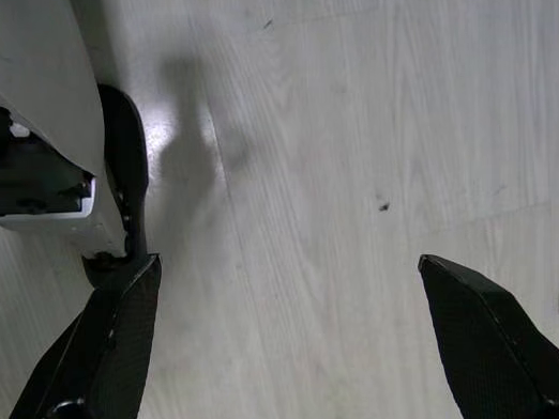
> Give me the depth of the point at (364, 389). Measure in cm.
Approx. 57.6cm.
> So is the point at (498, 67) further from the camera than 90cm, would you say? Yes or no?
No.
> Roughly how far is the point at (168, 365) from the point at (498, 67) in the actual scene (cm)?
Approx. 52.2cm.
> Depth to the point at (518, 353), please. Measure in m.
Approx. 0.074m.
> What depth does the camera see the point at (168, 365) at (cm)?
Approx. 50.8cm.
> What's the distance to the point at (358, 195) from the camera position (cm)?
Approx. 52.2cm.
